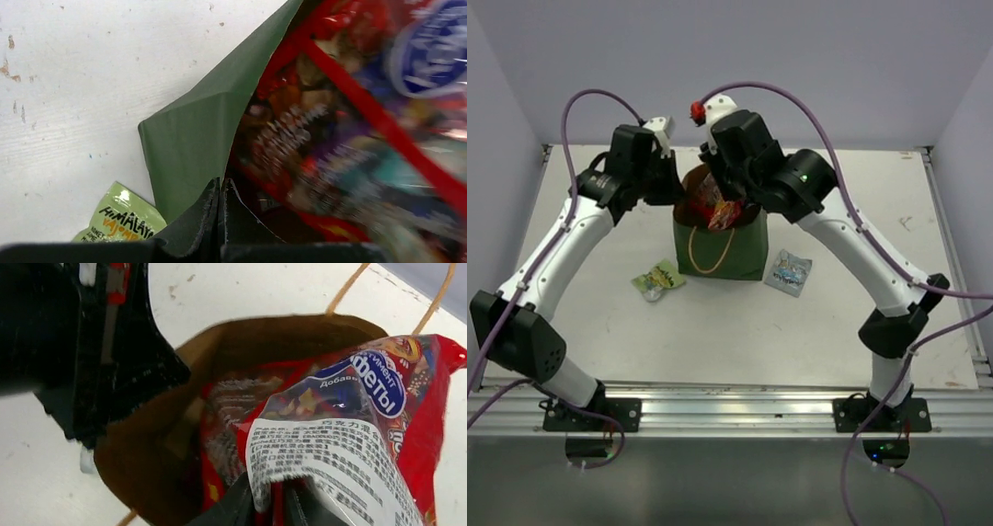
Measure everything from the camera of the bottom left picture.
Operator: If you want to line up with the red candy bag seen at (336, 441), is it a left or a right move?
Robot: right
